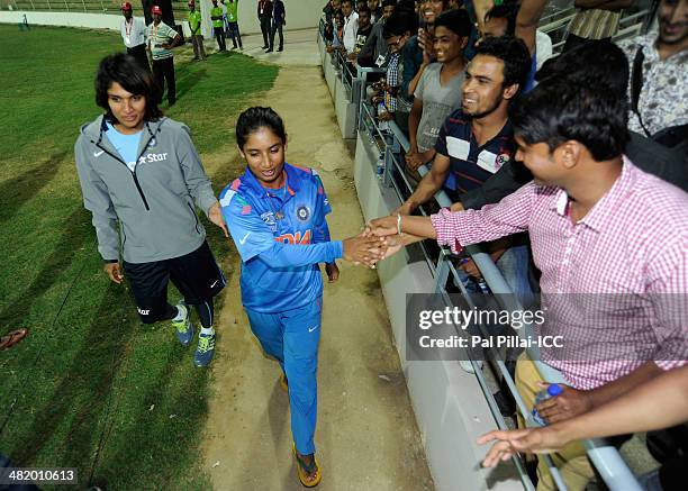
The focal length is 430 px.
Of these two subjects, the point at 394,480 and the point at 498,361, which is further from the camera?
the point at 394,480

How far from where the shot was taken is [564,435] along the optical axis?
4.24 ft

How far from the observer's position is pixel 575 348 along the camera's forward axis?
68.2 inches

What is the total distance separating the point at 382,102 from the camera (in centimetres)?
595

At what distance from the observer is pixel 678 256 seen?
1.25 meters

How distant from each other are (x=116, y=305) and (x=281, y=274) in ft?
9.01

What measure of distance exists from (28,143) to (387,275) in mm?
8592

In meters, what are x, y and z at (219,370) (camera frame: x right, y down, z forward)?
(-1.05, 1.06, 3.62)

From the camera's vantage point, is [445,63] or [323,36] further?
[323,36]

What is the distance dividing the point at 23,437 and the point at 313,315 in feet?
7.85

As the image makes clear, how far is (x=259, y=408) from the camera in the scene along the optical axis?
3291 millimetres

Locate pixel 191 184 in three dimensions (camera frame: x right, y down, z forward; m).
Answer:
(-1.07, -0.43, 3.01)

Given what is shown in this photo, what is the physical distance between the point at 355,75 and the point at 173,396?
6.76 meters

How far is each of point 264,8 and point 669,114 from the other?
1809cm

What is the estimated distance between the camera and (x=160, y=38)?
986cm

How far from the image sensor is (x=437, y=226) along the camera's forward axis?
8.04 feet

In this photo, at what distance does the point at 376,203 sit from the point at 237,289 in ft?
5.97

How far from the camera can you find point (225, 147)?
811cm

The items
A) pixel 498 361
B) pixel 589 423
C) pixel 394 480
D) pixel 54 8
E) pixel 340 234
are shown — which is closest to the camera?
pixel 589 423

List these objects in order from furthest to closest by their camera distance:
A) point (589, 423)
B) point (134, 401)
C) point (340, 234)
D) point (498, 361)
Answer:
point (340, 234) → point (134, 401) → point (498, 361) → point (589, 423)

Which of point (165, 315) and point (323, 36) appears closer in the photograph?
point (165, 315)

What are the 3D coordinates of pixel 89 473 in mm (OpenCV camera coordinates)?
(-1707, 1529, 2869)

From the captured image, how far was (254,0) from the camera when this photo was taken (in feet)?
70.1
